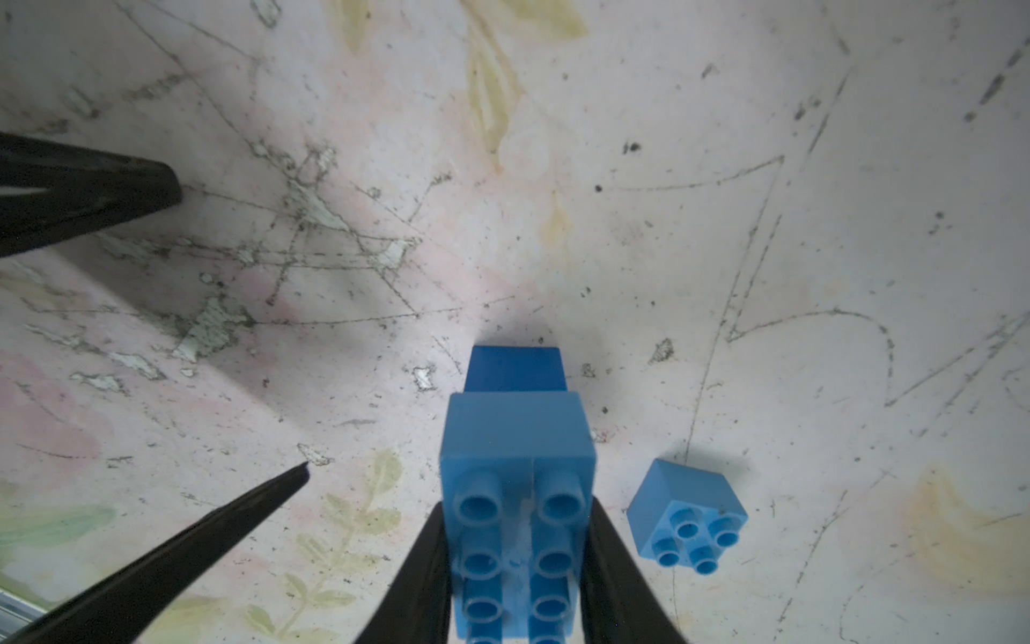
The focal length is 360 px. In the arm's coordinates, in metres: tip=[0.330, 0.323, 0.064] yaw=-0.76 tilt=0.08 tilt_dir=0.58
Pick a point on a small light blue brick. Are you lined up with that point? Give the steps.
Small light blue brick: at (688, 517)
Spot straight below the gripper: (512, 521)
Offset right in the image ≈ 0.066 m
Offset up in the image ≈ -0.033 m
Image right, in the arm's axes = (cos(yaw), sin(yaw)) = (cos(-0.76), sin(-0.76)) = (0.725, -0.689)
Image up, in the arm's axes = (-sin(yaw), cos(yaw)) = (0.689, 0.725)
Move = offset right * image right + offset up * image up = 0.066 * (0.725, -0.689) + (-0.033) * (0.689, 0.725) = (0.025, -0.069) m
Goal = tip + move = (0.330, 0.323) + (0.025, -0.069) = (0.355, 0.254) m
Length of the move = sqrt(0.025^2 + (-0.069)^2) = 0.073 m
Lined up (within 0.02 m)? 0.073 >= 0.02, so no
